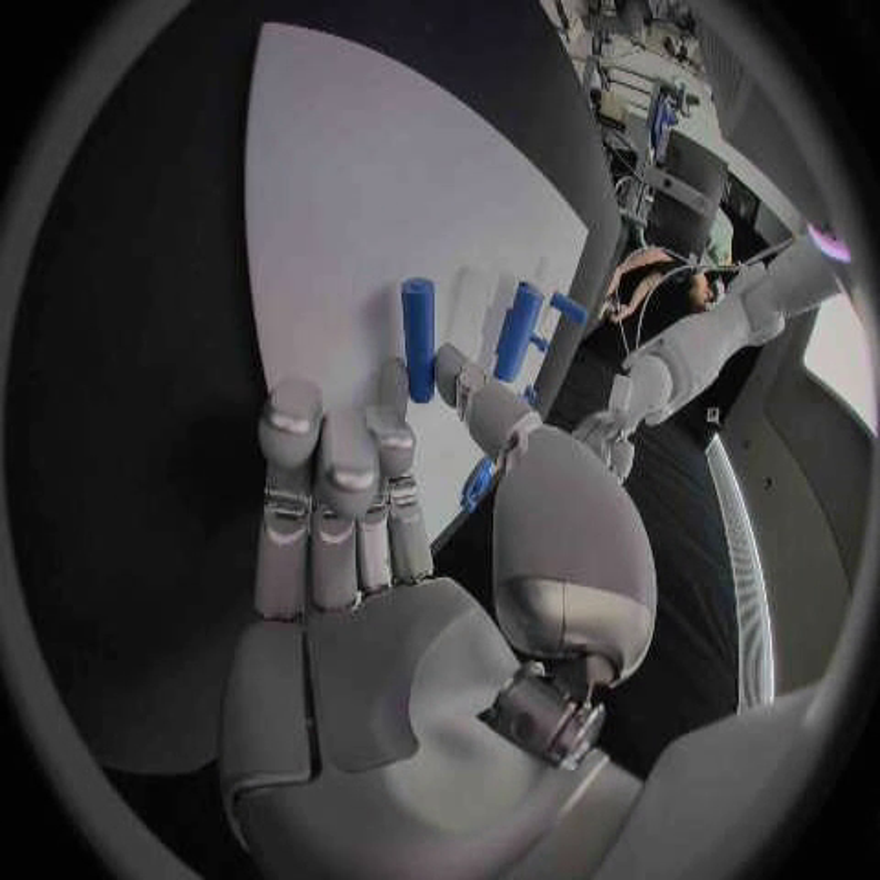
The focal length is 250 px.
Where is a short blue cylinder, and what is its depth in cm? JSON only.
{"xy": [417, 294], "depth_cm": 9.3}
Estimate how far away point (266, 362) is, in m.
0.076
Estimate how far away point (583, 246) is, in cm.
28.2
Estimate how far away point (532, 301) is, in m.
0.151
